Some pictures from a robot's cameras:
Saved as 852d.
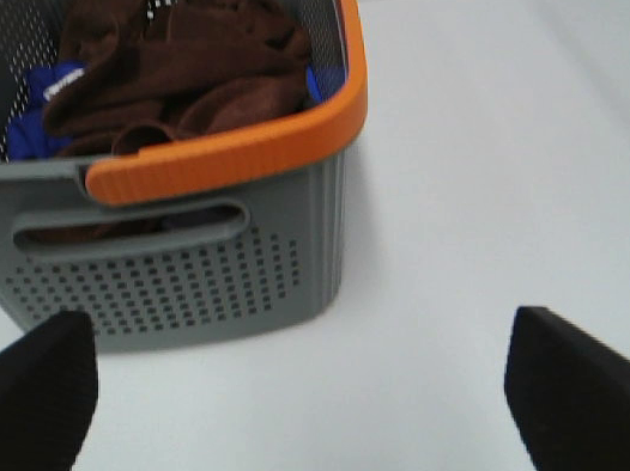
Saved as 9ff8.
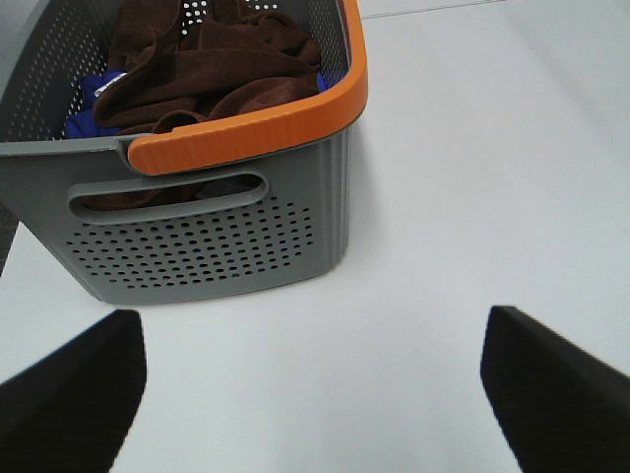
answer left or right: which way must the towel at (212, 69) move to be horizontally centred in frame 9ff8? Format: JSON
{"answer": "right"}

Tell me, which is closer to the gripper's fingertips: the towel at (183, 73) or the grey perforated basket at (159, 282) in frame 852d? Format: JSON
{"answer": "grey perforated basket"}

